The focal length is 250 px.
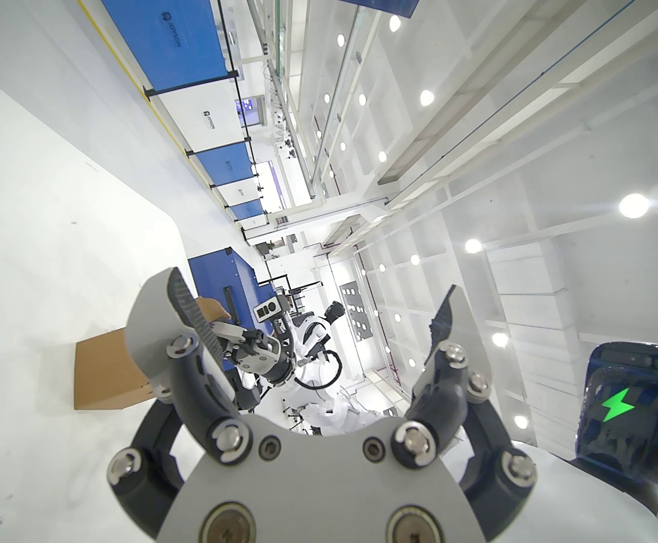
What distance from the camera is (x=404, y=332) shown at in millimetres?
6709

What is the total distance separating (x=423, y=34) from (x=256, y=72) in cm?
372.6

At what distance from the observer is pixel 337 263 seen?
7.006 meters

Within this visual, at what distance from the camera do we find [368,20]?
3.513 m

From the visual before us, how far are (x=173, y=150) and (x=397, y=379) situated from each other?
743.4cm

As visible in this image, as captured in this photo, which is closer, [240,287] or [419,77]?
[240,287]

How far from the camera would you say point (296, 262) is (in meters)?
6.601

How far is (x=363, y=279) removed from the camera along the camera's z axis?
7.212 metres

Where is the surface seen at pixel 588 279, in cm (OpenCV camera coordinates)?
(313.0, 1.6, 264.9)

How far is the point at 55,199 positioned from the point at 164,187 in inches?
108.16

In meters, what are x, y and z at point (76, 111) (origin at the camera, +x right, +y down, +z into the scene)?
(-1.519, -1.036, 1.381)

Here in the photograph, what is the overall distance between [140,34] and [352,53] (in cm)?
341.3

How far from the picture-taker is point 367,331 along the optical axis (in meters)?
7.148

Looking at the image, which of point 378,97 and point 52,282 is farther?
point 378,97

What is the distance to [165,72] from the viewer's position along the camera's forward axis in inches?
100.68

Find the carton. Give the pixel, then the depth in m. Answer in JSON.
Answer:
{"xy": [103, 370], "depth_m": 0.267}

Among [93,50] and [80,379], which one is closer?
[80,379]

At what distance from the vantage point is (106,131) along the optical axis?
5.542 feet
